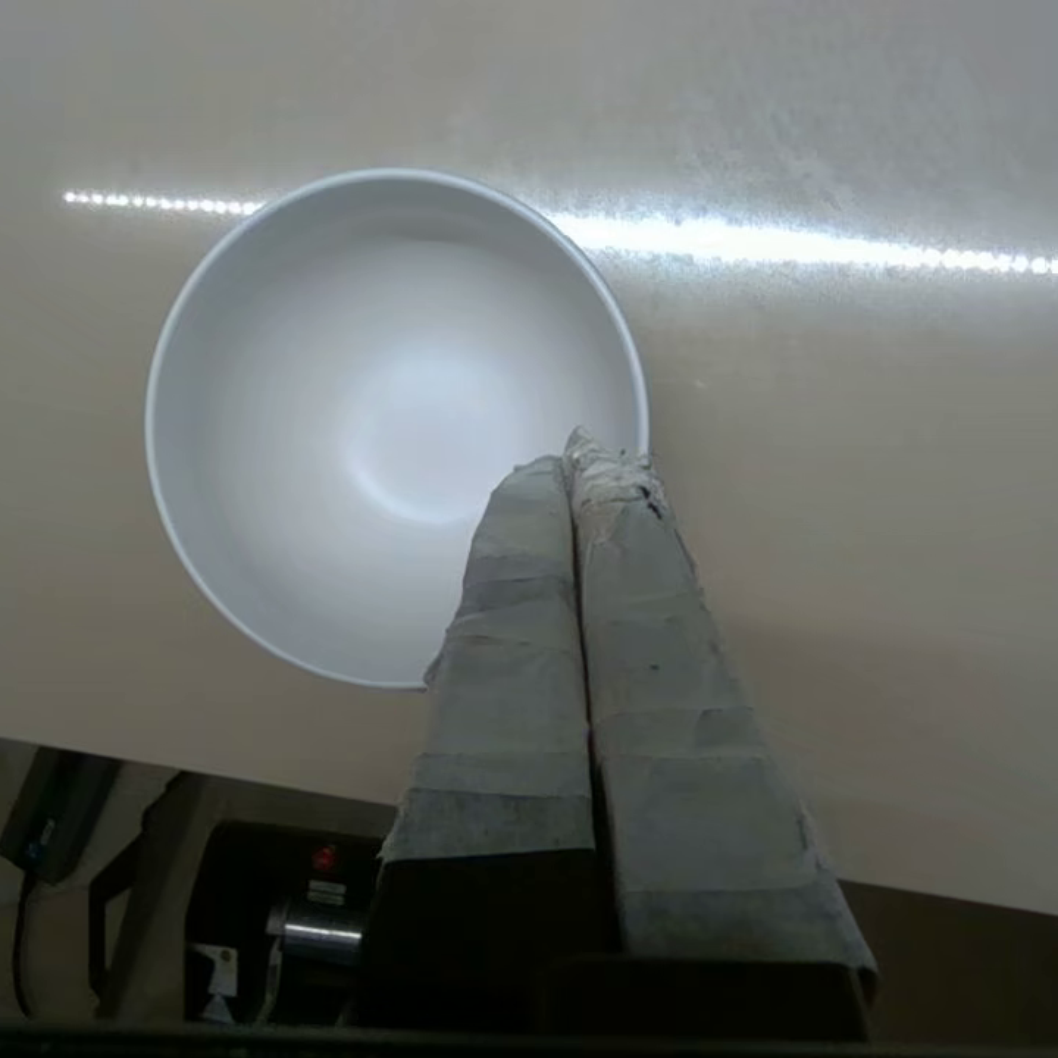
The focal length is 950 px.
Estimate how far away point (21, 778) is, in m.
1.34
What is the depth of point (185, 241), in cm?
27.5
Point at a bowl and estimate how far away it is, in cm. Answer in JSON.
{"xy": [393, 350], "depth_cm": 26.2}
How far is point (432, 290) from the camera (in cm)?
26.0
